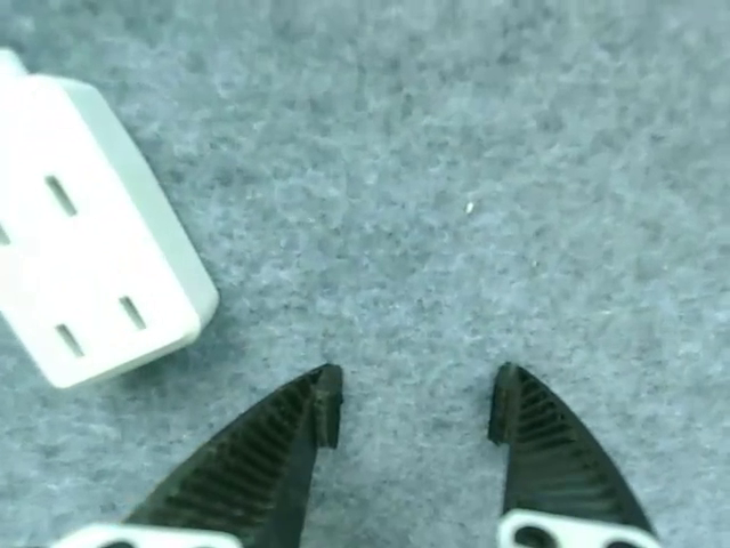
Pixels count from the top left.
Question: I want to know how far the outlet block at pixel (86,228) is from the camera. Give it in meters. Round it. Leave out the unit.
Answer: 0.08

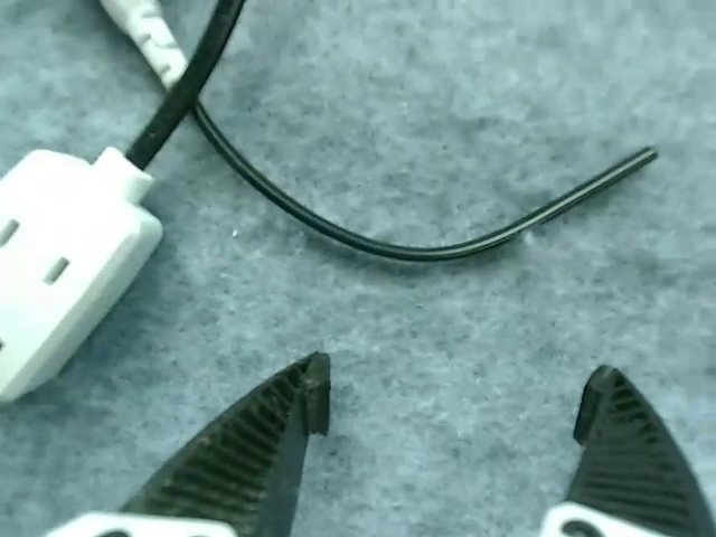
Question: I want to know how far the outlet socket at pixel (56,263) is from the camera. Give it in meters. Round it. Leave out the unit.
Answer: 0.10

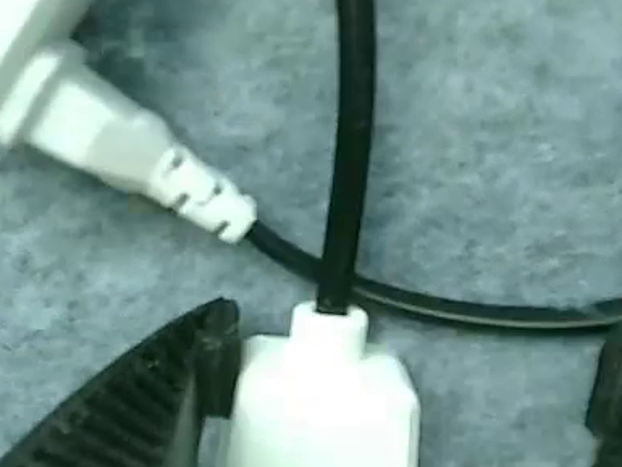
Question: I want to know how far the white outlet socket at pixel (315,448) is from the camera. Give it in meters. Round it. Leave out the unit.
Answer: 0.11

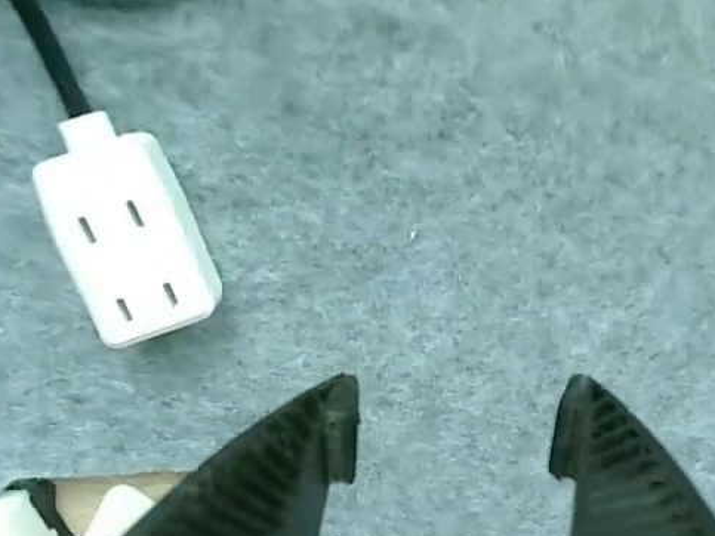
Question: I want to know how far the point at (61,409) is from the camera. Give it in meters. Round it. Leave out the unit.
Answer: 0.19

